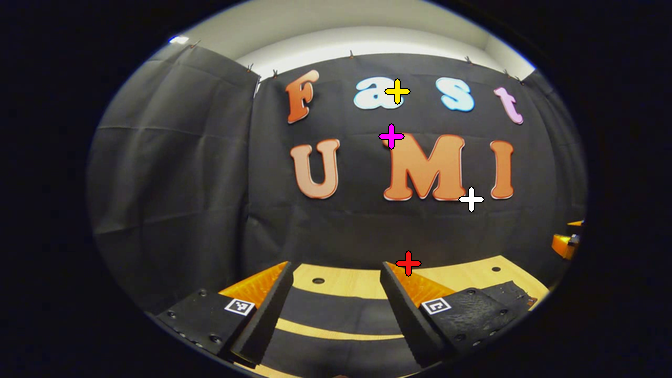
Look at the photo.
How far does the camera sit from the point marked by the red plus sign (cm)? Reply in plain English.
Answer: Approximately 59 cm.
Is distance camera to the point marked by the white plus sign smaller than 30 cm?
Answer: no
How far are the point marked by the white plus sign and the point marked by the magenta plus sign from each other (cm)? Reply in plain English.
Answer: Straight line: 41 cm.
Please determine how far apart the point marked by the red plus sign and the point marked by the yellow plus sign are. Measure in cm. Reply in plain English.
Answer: Around 79 cm.
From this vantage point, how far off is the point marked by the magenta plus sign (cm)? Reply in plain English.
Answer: Its depth is about 57 cm.
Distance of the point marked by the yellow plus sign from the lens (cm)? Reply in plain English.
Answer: I'd say 53 cm.
